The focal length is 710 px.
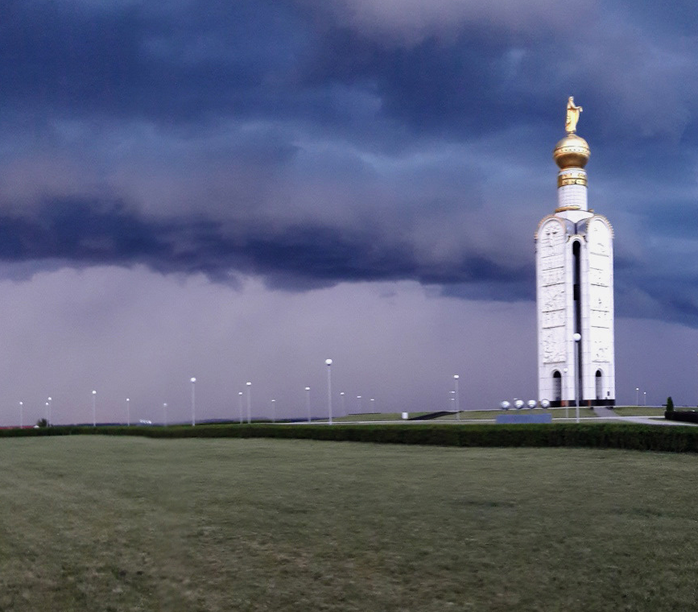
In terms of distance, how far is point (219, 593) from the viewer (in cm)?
709

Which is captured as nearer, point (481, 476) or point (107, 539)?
point (107, 539)

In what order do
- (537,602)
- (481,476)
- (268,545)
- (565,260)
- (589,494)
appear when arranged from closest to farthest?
(537,602) < (268,545) < (589,494) < (481,476) < (565,260)

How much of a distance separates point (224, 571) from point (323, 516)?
10.1 feet

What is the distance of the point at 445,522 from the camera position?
9.89 meters

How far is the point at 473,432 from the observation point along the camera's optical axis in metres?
25.4

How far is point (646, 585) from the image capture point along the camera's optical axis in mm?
6716

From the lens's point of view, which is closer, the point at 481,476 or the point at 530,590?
the point at 530,590

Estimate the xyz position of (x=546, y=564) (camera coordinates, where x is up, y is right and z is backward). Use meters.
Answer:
(-2.84, 2.16, -7.48)

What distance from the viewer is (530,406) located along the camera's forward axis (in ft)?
188

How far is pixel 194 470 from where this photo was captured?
1843 cm

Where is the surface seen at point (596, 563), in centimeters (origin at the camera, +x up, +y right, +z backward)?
(-284, 273, -747)

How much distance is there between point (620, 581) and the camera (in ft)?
22.4

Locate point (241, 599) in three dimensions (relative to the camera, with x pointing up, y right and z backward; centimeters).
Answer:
(-283, -101, -686)

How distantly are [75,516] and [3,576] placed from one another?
146 inches

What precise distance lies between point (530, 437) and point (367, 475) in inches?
384

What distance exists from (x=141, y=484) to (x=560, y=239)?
5006cm

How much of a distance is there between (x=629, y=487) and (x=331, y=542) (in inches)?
262

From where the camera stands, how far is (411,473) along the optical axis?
16.1 m

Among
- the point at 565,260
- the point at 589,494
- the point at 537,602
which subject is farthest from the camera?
the point at 565,260

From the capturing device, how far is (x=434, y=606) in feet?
20.9

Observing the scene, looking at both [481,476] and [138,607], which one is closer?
[138,607]

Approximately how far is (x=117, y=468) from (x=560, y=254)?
46.9 meters
